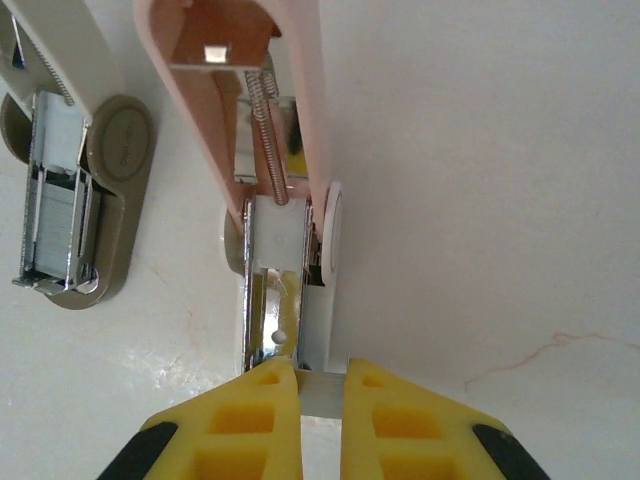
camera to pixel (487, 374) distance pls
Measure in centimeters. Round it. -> ~11 centimeters
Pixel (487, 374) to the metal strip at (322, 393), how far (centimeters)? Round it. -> ~5 centimeters
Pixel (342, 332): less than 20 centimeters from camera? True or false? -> True
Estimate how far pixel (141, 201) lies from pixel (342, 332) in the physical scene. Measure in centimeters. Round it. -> ~7 centimeters
